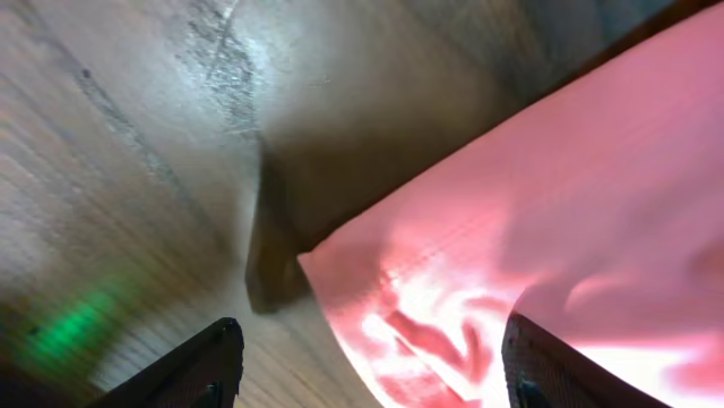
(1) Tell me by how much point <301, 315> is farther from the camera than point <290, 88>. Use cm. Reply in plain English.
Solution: I'd say 3.0 cm.
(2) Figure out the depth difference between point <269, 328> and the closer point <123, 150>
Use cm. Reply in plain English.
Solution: The gap is 2.5 cm.
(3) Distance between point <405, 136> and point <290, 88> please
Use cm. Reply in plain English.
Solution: Best guess: 2.5 cm.
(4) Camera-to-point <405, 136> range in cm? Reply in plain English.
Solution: About 7.5 cm.
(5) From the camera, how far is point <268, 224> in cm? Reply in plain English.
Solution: Roughly 8.7 cm from the viewpoint.
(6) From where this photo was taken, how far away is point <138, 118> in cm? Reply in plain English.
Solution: Roughly 7.6 cm from the viewpoint.
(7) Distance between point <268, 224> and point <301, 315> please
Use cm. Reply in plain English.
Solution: Estimated: 3.0 cm.
